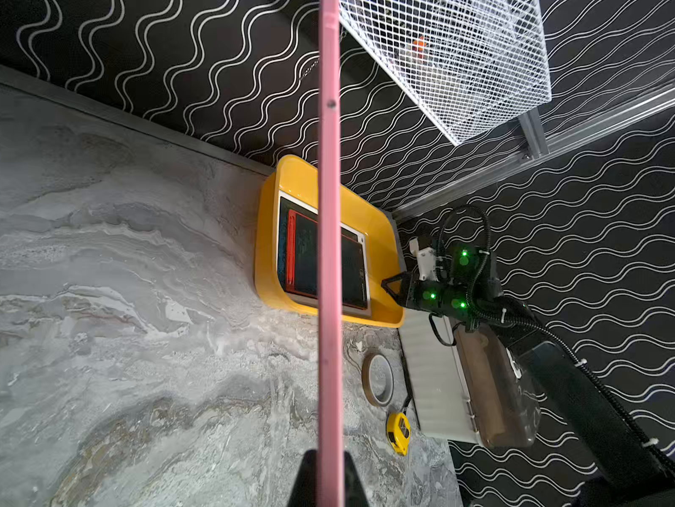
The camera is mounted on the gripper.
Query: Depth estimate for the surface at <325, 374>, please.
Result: 6.8 cm
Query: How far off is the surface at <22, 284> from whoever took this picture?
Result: 23.9 cm
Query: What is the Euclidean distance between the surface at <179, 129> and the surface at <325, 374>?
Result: 47.8 cm
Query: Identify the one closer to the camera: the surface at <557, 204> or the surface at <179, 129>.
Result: the surface at <179, 129>
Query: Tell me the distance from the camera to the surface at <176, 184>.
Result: 34.3 cm
